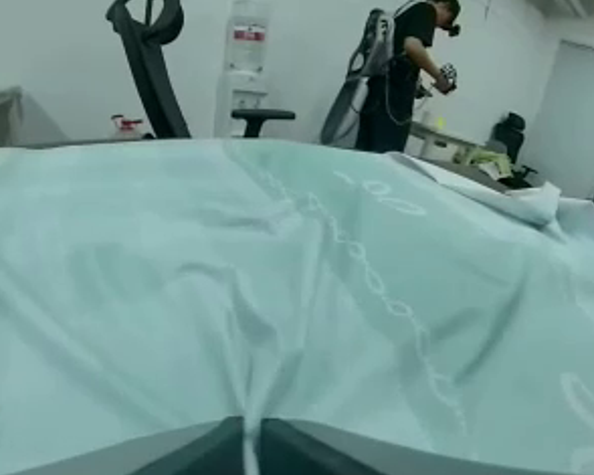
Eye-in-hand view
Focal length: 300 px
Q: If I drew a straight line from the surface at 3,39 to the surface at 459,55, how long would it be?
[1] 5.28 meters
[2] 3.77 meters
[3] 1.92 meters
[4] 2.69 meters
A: 2
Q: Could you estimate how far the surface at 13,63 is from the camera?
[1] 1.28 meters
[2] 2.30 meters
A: 1
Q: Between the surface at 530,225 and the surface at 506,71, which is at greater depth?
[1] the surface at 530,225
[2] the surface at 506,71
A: 2
